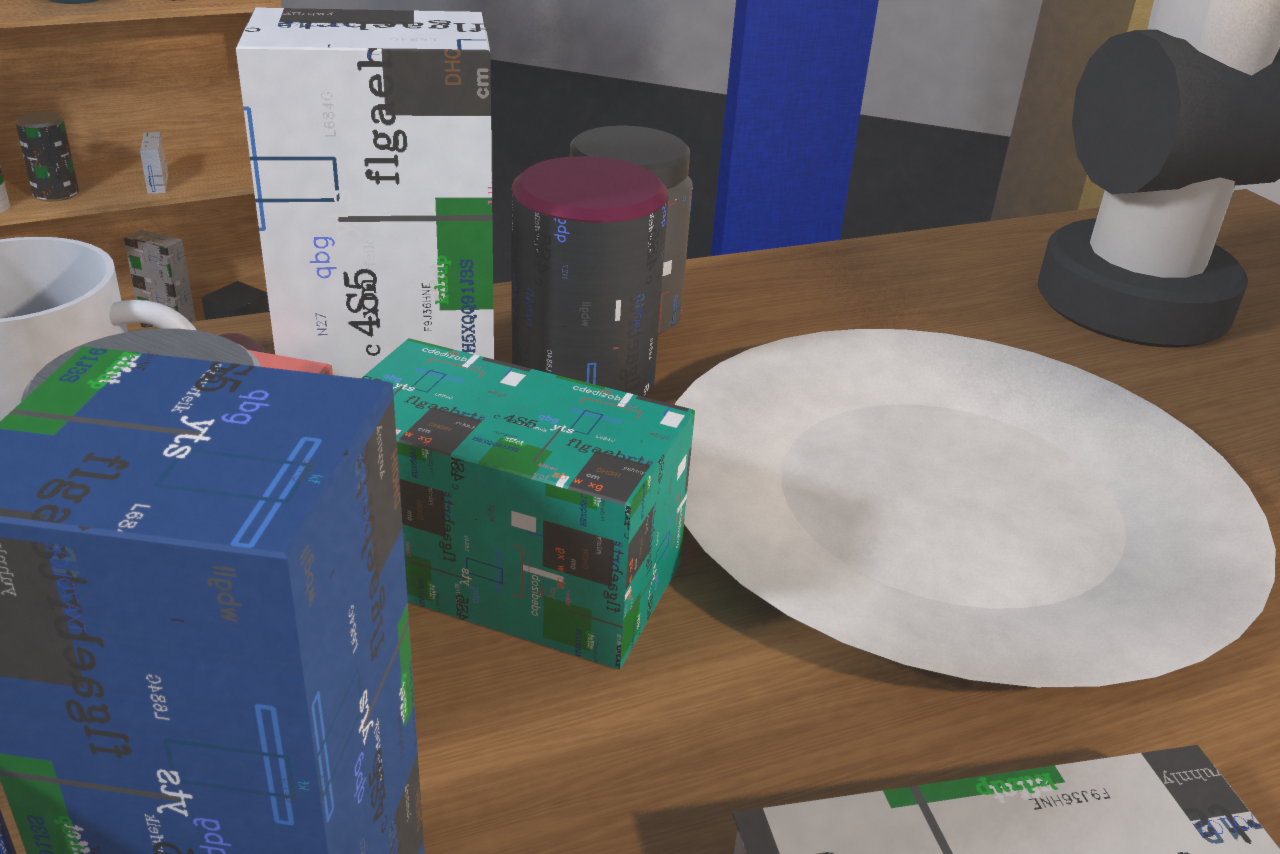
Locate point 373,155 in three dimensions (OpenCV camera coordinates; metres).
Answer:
(-0.111, -0.113, 0.486)

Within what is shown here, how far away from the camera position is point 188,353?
34.3 cm

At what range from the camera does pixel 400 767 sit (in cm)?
30.1

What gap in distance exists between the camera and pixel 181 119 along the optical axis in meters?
1.977

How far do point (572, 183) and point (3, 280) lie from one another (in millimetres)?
264

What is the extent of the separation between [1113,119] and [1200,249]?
0.304 ft

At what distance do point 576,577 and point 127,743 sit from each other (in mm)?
201

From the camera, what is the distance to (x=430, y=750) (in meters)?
0.400

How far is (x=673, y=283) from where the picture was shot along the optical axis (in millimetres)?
637

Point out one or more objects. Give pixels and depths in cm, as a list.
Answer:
- box [371, 179]: 49.1 cm

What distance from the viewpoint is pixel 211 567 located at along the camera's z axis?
0.678 ft

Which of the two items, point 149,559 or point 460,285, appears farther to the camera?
point 460,285

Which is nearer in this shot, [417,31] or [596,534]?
[596,534]

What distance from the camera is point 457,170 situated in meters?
0.495

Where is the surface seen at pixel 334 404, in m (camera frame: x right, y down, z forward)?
(-0.064, -0.005, 0.244)

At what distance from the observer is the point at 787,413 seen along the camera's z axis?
22.87 inches

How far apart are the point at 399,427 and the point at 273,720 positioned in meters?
0.207

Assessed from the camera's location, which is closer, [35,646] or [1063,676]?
[35,646]
